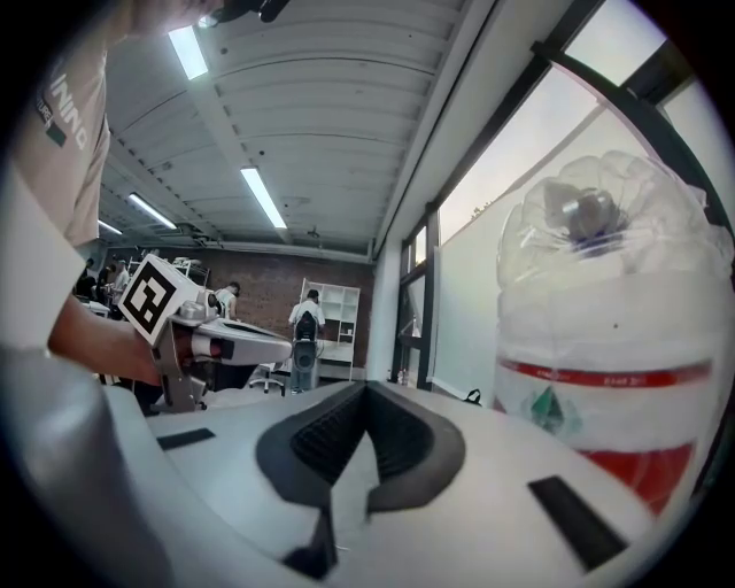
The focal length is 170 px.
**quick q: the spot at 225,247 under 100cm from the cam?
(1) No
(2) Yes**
1

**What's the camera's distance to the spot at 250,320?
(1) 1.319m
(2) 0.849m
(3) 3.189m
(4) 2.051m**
3

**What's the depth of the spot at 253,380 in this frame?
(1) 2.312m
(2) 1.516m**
1

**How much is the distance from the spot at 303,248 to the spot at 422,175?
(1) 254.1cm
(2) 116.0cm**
1

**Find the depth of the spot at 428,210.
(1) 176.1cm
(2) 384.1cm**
1

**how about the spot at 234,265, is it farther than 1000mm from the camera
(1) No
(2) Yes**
2

